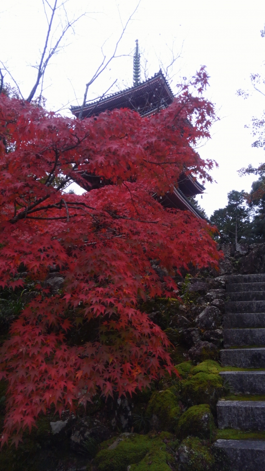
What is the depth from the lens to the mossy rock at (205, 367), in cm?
413.3
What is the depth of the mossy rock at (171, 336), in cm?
493.4
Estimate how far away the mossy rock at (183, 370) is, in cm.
430.9
